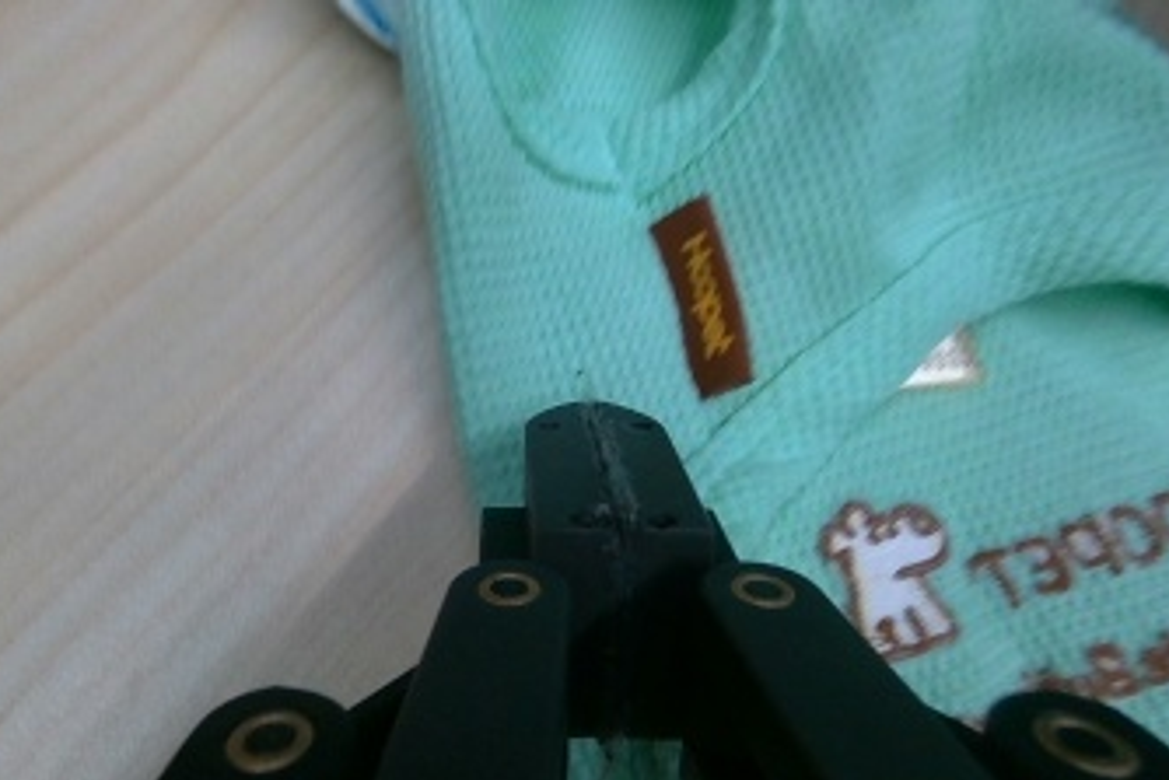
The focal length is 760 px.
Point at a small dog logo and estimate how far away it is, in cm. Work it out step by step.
Position in the image: (883, 550)
Edge pixels: (866, 506), (932, 645)
Span in pixels = √((932 - 866)² + (645 - 506)²) = 154 px
Real span ≈ 2.3 cm
Distance = focal length × real span / span in pixels = 760 × 2.3 / 154 = 11.4 cm
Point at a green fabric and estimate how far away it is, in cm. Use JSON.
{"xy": [967, 166], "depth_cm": 13.6}
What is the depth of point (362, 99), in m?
0.14
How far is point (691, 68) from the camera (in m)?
0.13
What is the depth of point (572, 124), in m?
0.12
